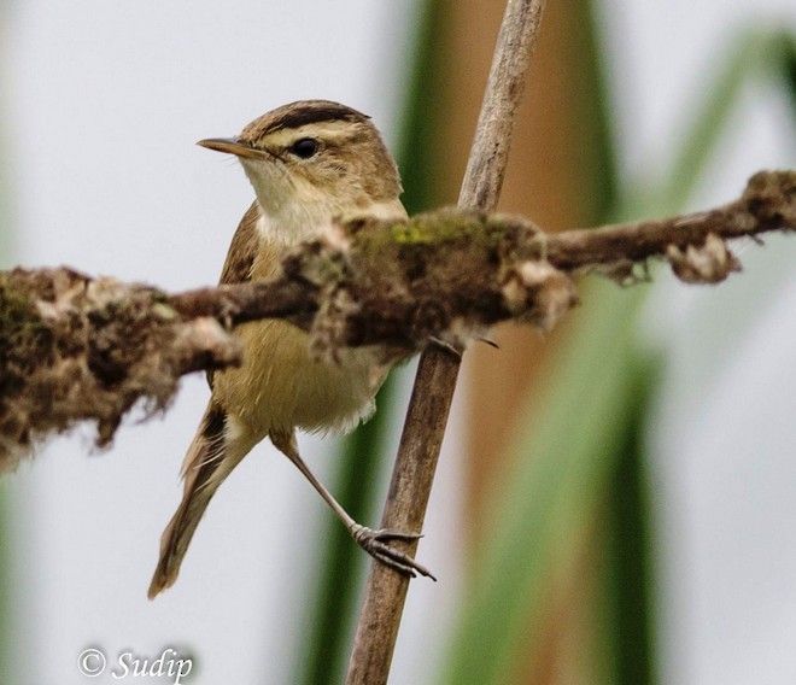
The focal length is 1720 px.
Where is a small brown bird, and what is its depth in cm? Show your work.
Pixel: (275, 353)
Opposite edges: (170, 585), (322, 100)
Span in the image = sqrt((322 - 170)^2 + (585 - 100)^2) = 508 px
Physical span ≈ 11.5 cm
Distance = focal length * physical span / span in the image = 1720 * 11.5 / 508 = 38.9 cm
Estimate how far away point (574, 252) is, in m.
0.25
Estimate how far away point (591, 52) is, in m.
0.33
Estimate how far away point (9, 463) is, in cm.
24.7
